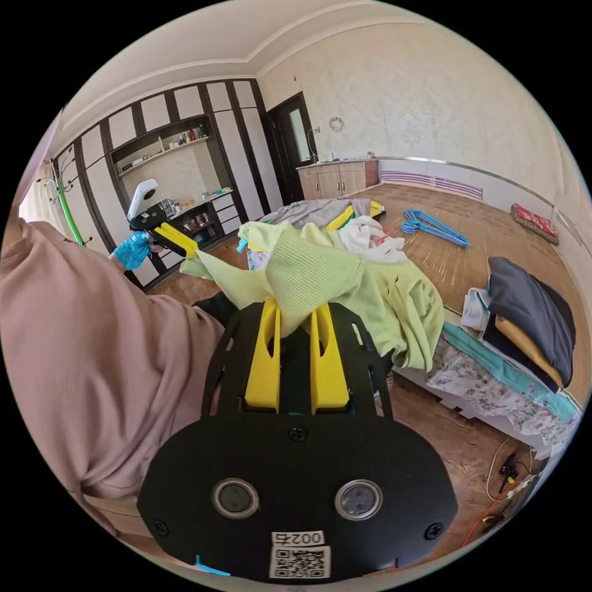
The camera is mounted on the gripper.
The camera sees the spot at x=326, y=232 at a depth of 0.8 metres.
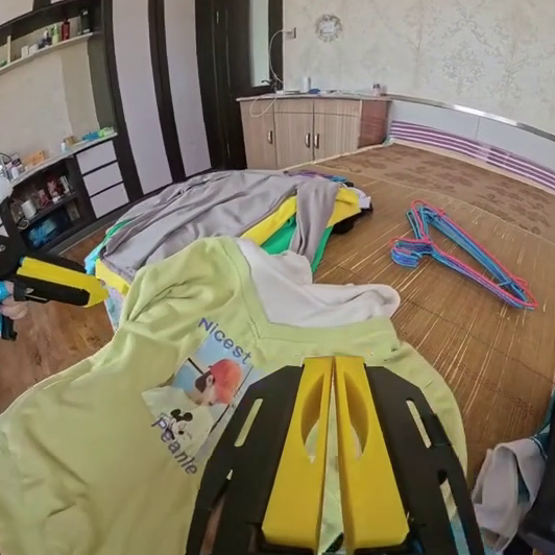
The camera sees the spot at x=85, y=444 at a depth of 0.3 metres.
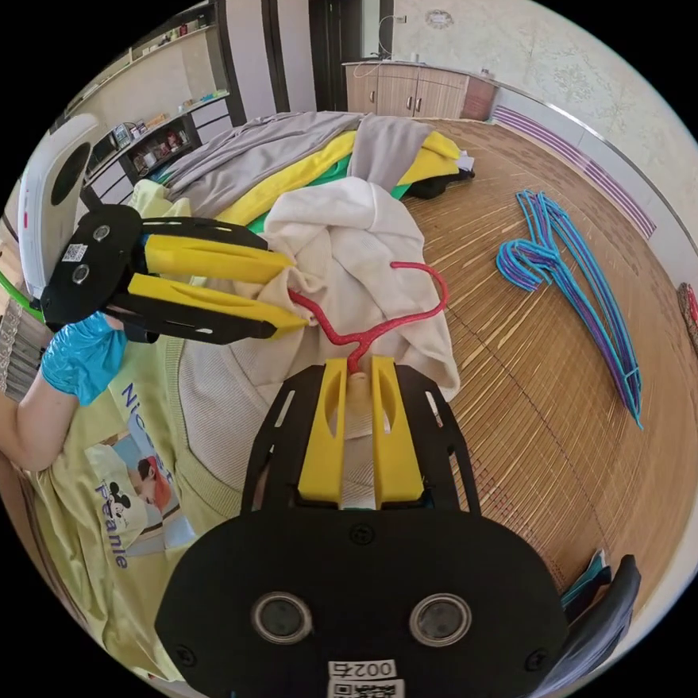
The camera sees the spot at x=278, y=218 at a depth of 0.2 metres.
